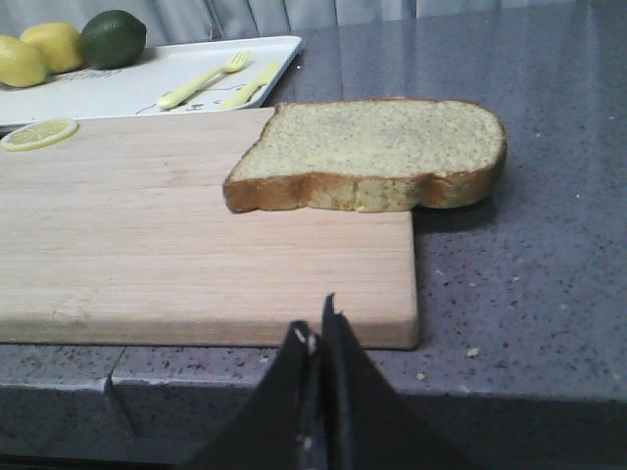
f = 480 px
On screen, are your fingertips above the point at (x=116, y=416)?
yes

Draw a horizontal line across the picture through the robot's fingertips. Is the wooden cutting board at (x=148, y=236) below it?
no

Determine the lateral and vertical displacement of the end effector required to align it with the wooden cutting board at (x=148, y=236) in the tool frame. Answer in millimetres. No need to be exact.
left by 87, then down by 22

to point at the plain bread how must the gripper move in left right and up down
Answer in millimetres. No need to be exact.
right by 27, then up by 16

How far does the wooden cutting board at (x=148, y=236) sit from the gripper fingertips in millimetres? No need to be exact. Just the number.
159

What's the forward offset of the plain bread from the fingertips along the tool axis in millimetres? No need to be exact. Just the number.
159

